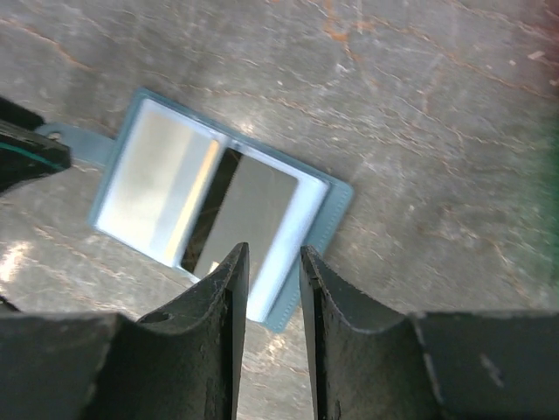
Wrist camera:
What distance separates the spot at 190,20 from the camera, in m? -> 0.222 metres
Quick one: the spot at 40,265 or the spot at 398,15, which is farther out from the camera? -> The spot at 40,265
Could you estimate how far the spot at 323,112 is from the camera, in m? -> 0.217 metres
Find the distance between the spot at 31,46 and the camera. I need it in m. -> 0.238 metres
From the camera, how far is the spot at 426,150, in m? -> 0.212 metres
